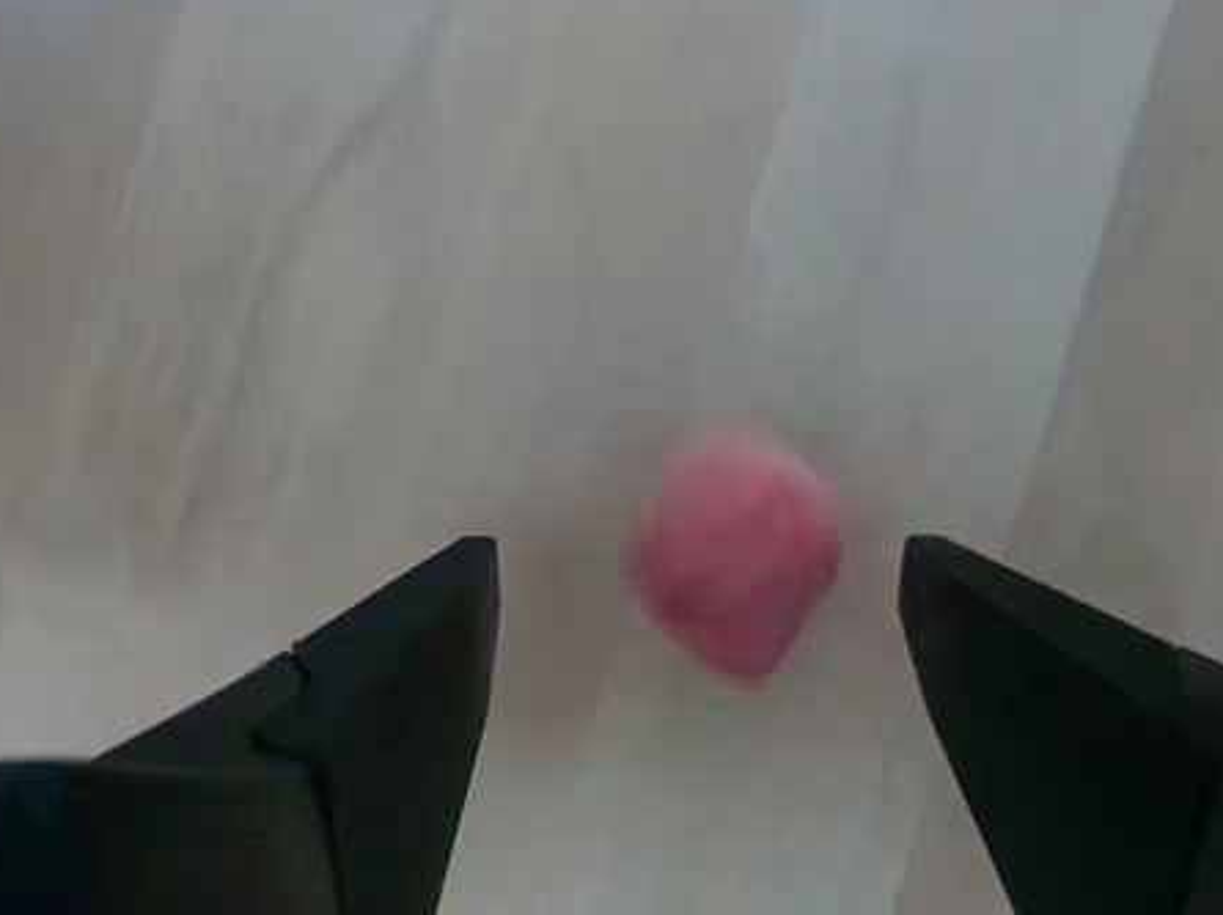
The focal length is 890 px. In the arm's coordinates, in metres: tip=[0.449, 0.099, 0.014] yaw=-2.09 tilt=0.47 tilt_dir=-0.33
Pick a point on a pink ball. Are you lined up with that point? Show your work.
Pink ball: pixel (713, 575)
Where the gripper would land: (707, 581)
Gap right in the picture ≈ 0.001 m
Gap up in the picture ≈ 0.000 m
Picture right, in the arm's axes = (cos(yaw), sin(yaw)) = (cos(-2.09), sin(-2.09)) = (-0.496, -0.868)
Picture up, in the arm's axes = (-sin(yaw), cos(yaw)) = (0.868, -0.496)
Move = gap right * picture right + gap up * picture up = 0.001 * (-0.496, -0.868) + 0.000 * (0.868, -0.496) = (0.000, -0.001) m
New position = tip + move = (0.449, 0.099) + (0.000, -0.001) = (0.449, 0.098) m
Length of the move = sqrt(0.000^2 + (-0.001)^2) = 0.001 m
Lined up (within 0.02 m)? 0.001 < 0.02, so yes
